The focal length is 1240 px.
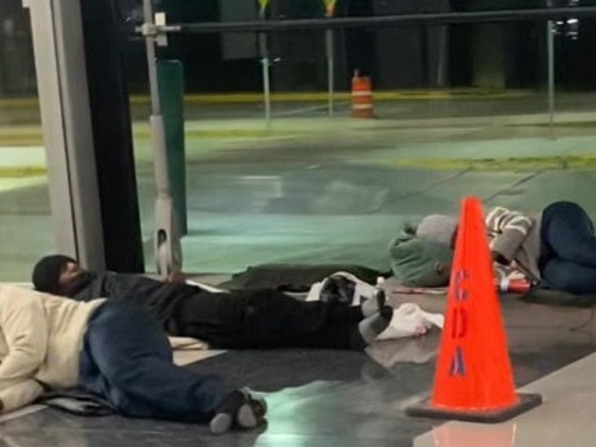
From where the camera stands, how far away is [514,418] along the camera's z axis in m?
4.32

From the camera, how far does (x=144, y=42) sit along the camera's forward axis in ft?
22.5

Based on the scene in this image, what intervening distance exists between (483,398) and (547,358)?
947 mm

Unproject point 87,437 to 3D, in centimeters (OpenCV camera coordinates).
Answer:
(-76, 78, 450)

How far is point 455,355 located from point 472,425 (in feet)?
0.83

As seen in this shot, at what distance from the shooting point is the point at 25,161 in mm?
7181

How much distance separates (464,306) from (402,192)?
4523 mm

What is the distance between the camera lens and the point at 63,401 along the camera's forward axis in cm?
487

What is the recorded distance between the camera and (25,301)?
498 cm

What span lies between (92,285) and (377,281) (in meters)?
1.46

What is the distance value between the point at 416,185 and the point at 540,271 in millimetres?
3183

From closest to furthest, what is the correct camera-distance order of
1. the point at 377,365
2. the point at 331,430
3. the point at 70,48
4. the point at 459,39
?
the point at 331,430, the point at 377,365, the point at 70,48, the point at 459,39

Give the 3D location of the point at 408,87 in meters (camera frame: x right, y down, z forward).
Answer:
(0.78, -0.96, 8.75)

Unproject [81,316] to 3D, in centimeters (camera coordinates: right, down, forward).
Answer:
(-87, 37, 500)

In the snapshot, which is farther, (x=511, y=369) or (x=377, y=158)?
(x=377, y=158)

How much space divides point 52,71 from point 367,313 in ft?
7.79

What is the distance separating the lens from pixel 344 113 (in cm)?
1003

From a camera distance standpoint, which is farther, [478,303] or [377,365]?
[377,365]

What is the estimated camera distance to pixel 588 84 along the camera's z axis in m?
9.06

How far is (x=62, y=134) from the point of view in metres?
6.80

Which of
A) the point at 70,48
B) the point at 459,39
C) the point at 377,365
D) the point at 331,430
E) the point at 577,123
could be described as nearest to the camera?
the point at 331,430

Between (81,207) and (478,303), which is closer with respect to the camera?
(478,303)

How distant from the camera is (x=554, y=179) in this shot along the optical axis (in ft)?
29.5
